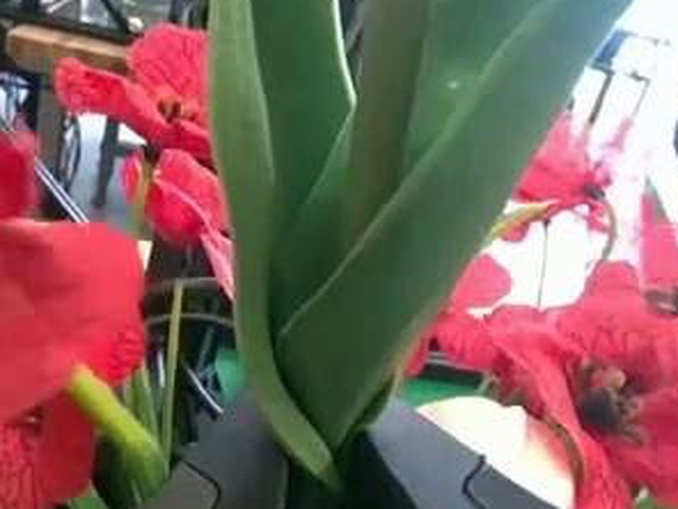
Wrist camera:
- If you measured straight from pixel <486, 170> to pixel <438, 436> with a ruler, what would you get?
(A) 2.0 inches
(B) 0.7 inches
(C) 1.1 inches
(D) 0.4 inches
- C
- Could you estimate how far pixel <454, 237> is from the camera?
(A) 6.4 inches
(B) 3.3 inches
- B
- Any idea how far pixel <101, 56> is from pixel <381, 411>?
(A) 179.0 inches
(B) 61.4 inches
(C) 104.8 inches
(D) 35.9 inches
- B
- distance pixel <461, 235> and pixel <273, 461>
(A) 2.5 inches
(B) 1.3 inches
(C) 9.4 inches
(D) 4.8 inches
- B
